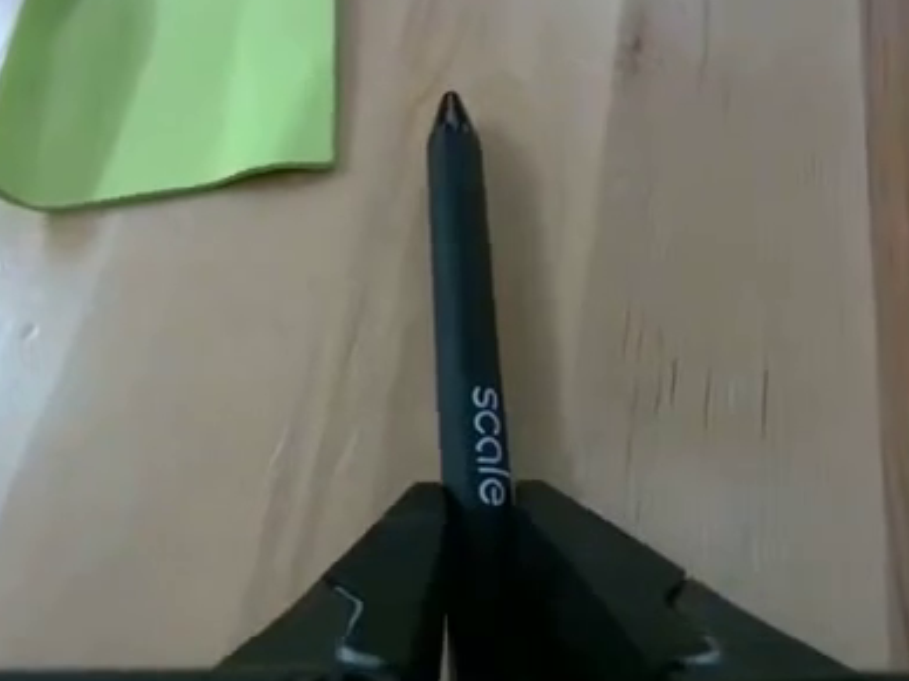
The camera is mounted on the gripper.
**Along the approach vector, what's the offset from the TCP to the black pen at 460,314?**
Roughly 0.8 cm.

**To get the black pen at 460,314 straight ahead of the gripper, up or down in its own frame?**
Up.

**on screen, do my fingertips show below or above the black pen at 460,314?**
Below.

